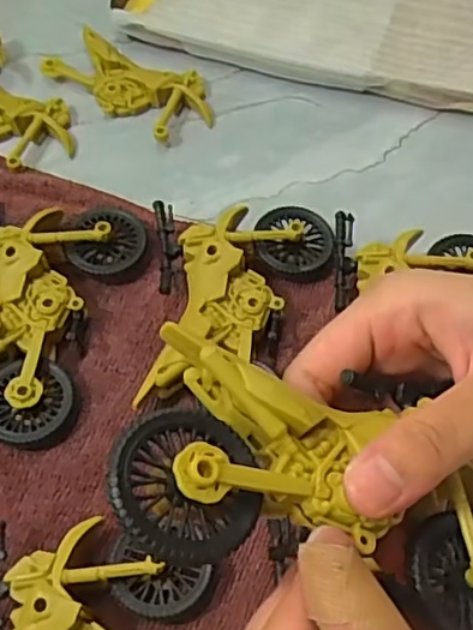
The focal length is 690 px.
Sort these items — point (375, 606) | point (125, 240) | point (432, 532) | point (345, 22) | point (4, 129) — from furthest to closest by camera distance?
point (345, 22) > point (4, 129) > point (125, 240) > point (432, 532) > point (375, 606)

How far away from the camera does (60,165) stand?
1.223 feet

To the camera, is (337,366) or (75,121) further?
(75,121)

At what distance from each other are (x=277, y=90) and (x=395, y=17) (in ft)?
0.31

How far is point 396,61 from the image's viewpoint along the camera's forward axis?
16.11 inches

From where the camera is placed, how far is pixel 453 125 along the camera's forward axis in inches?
15.12

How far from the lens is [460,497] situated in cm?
18.3

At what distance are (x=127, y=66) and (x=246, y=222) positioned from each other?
12.8 centimetres

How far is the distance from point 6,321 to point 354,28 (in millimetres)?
272

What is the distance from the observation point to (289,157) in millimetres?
375

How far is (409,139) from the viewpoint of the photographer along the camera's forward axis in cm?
37.9

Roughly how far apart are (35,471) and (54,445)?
0.48 inches

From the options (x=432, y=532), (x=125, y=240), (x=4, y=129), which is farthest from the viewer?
(x=4, y=129)

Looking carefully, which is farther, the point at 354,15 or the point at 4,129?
the point at 354,15

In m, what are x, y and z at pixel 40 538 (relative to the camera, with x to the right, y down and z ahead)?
(-0.074, 0.085, 0.262)

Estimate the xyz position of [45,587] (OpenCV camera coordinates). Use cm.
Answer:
(-6.4, 9.2, 23.2)

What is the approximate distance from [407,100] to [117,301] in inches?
7.81

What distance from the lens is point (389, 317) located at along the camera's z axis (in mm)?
198

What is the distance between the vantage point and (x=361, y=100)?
0.39 m

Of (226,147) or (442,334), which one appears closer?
(442,334)

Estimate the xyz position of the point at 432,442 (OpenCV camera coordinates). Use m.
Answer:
(0.049, 0.032, 0.169)

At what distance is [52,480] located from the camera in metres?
0.28

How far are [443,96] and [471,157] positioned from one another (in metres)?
0.04
